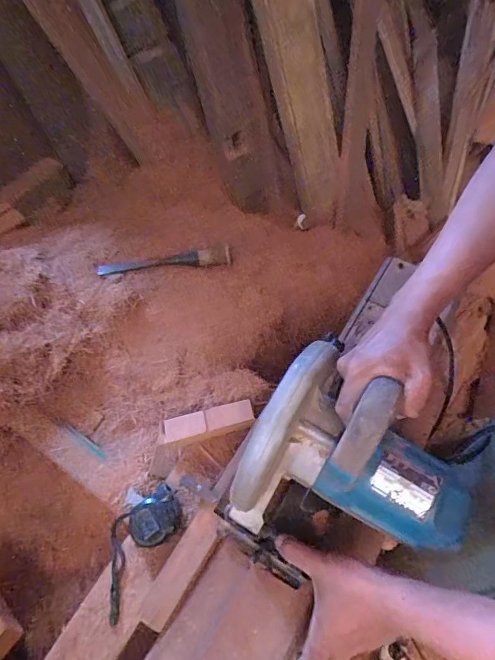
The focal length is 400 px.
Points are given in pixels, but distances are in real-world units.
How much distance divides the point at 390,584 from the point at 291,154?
3.362ft

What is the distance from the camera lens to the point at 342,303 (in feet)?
2.96

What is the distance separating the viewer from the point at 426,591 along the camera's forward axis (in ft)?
1.10

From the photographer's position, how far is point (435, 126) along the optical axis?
1459mm

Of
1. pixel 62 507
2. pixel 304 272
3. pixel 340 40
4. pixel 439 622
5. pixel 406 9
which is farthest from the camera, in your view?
pixel 406 9

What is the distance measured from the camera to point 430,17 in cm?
145.0

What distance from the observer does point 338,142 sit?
117.5 centimetres

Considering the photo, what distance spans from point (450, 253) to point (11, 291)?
66.8cm

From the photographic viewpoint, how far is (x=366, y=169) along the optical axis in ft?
4.34

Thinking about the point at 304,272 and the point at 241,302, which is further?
the point at 304,272

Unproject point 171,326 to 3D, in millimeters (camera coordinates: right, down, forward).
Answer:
(-137, -6, 724)

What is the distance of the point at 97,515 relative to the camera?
2.203 ft

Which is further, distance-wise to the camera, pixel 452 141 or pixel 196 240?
pixel 452 141

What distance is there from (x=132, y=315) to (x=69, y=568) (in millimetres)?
423

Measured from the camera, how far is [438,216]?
1409mm

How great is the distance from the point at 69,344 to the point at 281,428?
1.437 ft

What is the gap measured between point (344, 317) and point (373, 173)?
0.70m

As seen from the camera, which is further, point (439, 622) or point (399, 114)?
point (399, 114)

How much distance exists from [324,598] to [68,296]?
0.59 metres

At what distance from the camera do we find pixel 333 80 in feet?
3.49

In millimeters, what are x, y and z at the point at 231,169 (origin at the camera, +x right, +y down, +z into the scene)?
(-42, -419, 1051)

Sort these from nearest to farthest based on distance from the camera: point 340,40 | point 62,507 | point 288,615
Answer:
point 288,615 < point 62,507 < point 340,40

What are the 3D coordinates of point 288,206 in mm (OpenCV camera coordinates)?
(124, -370, 1204)
